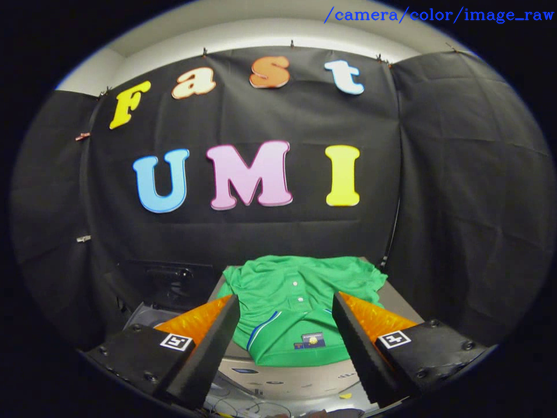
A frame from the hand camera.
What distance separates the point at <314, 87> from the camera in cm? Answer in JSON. {"answer_cm": 70.8}
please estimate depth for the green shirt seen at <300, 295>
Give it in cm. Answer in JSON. {"answer_cm": 31.6}
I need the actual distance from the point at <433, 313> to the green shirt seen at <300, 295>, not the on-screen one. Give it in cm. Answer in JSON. {"answer_cm": 79.9}
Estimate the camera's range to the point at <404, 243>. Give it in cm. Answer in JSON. {"answer_cm": 78.4}
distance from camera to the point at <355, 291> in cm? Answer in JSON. {"answer_cm": 30.0}
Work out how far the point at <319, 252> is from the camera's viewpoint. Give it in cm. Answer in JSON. {"answer_cm": 86.0}
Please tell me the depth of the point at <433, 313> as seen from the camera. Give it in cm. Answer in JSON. {"answer_cm": 51.9}
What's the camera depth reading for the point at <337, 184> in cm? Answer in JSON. {"answer_cm": 80.5}
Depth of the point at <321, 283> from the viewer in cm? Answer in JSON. {"answer_cm": 34.4}
